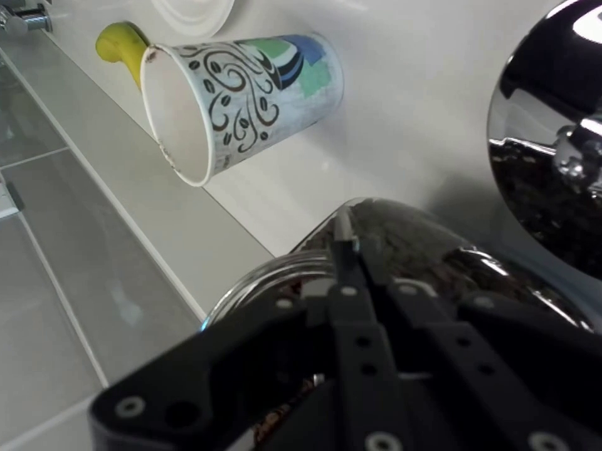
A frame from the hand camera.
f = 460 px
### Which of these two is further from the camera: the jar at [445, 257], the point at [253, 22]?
The point at [253, 22]

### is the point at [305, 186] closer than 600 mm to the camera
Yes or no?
Yes

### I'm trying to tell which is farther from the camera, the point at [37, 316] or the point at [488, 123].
The point at [37, 316]

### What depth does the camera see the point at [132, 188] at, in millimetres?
573 mm

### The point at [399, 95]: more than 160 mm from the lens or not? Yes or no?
Yes

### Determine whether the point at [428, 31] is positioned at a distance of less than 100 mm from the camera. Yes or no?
No

